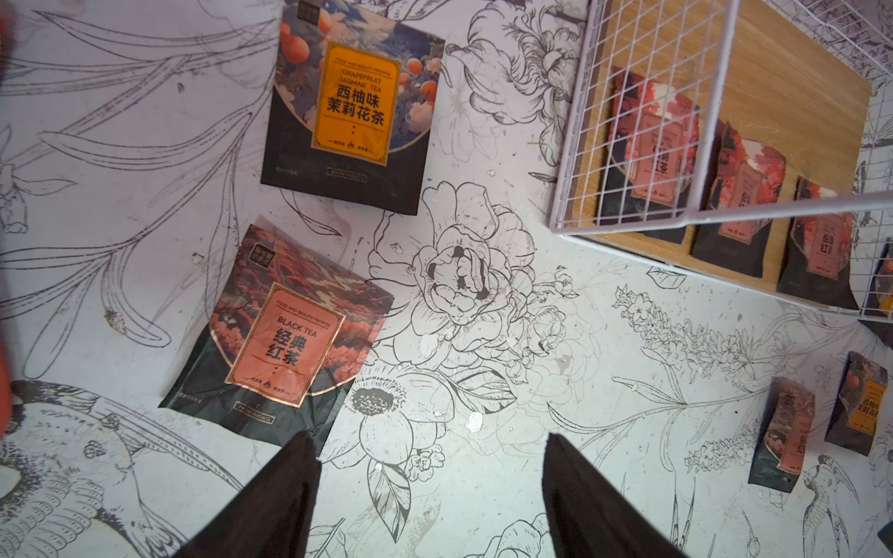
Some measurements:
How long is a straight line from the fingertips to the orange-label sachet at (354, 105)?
approximately 148 mm
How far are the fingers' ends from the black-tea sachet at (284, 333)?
approximately 95 mm
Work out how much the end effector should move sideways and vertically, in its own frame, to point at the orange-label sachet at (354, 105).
left 39 mm, then up 87 mm
